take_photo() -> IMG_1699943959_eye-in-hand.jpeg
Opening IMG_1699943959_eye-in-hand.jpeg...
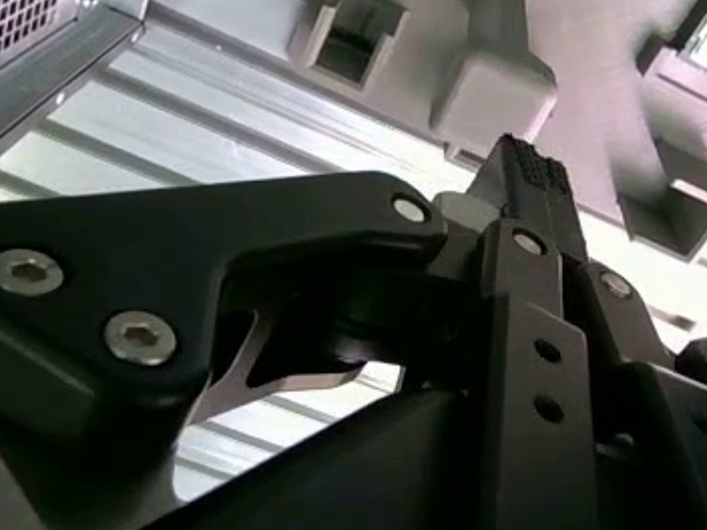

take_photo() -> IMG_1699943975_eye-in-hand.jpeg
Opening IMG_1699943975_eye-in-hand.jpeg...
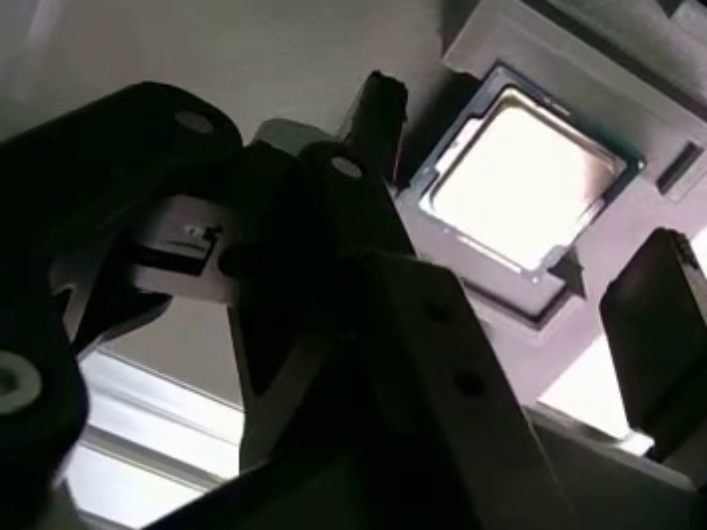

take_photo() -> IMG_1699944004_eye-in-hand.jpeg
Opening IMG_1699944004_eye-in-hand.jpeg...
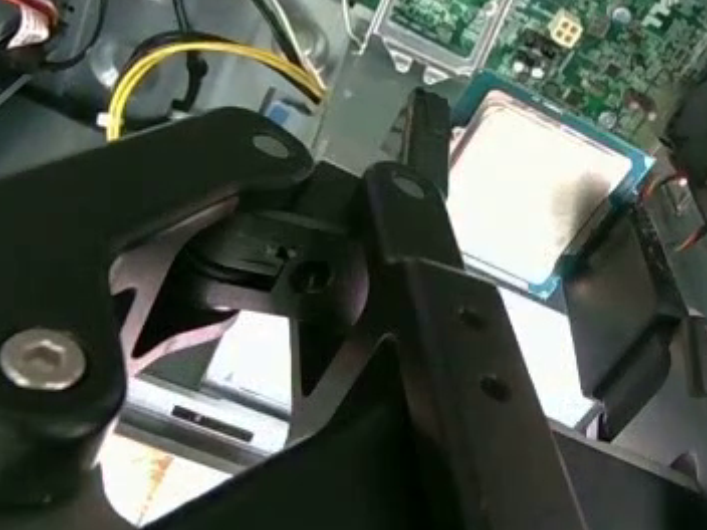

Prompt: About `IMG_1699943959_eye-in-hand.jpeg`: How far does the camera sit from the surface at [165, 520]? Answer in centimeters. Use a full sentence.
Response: The z-distance from the camera to the surface at [165, 520] is 6.7 cm.

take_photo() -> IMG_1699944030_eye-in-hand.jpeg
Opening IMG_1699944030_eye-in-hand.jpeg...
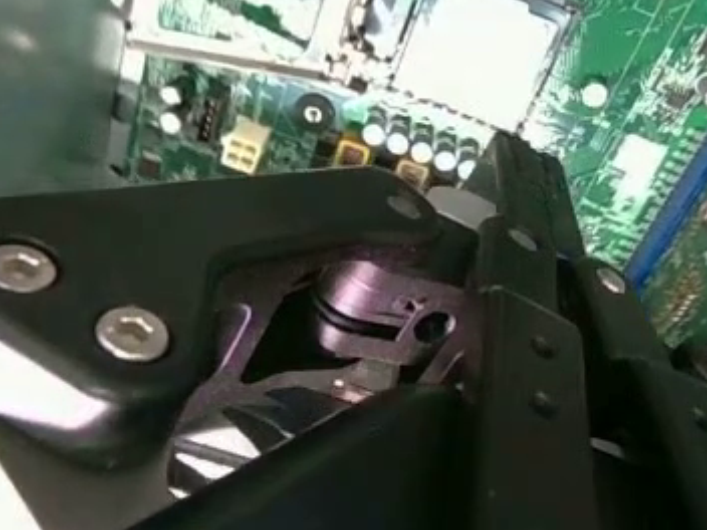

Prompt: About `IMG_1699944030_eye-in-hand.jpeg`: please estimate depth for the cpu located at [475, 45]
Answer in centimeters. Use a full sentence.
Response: The camera depth at the cpu located at [475, 45] is 21.2 cm.

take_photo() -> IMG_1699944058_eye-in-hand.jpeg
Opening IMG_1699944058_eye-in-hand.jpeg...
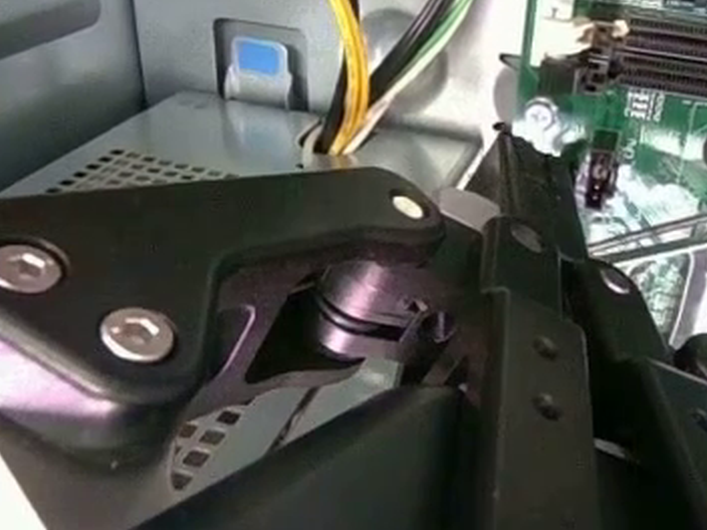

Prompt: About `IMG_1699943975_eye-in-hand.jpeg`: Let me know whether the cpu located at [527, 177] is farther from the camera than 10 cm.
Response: yes

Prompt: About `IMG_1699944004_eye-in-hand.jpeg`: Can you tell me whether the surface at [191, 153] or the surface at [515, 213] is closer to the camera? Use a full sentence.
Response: Looking at the surface at [191, 153] and the surface at [515, 213], the camera sits closer to the surface at [191, 153].

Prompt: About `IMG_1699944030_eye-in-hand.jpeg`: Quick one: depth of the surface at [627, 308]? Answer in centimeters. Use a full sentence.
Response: The distance between the lens and the surface at [627, 308] is 11.8 cm.

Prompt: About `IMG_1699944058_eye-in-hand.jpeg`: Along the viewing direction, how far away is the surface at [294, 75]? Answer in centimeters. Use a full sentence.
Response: Seen from the camera, the surface at [294, 75] lies at a depth of 21.2 cm.

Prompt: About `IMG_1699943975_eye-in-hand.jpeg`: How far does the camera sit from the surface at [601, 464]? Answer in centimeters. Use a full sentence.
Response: The surface at [601, 464] appears at a camera distance of 8.5 cm.

